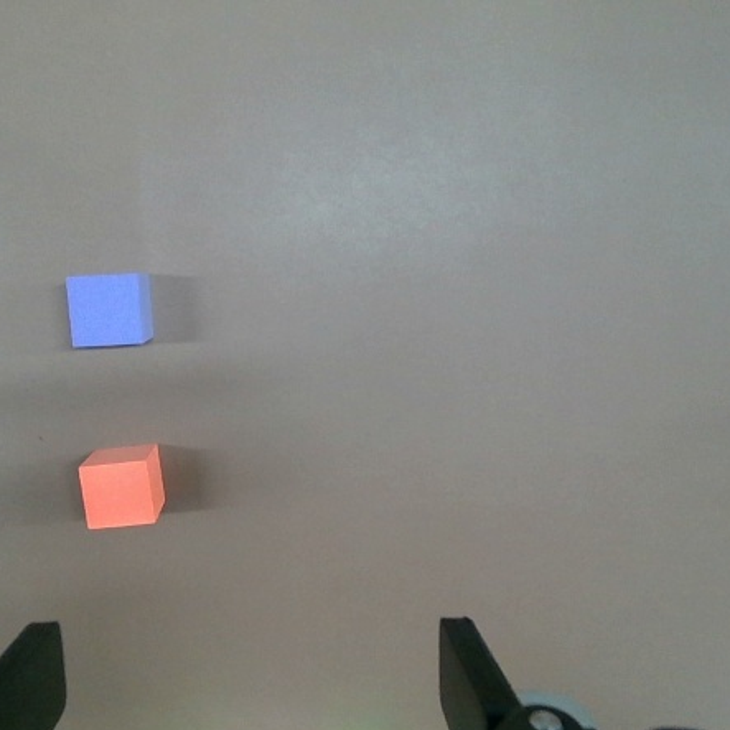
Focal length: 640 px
Aligning the TCP with the orange block at pixel (122, 493) requires a shift to the left.
The lateral correction needed for the blue block at pixel (109, 304) is to the left.
To face the blue block at pixel (109, 304) head-on, the arm should shift in its camera frame up.
The distance from the camera to the blue block at pixel (109, 304) is 54 centimetres.
The orange block at pixel (122, 493) is at a depth of 58 centimetres.
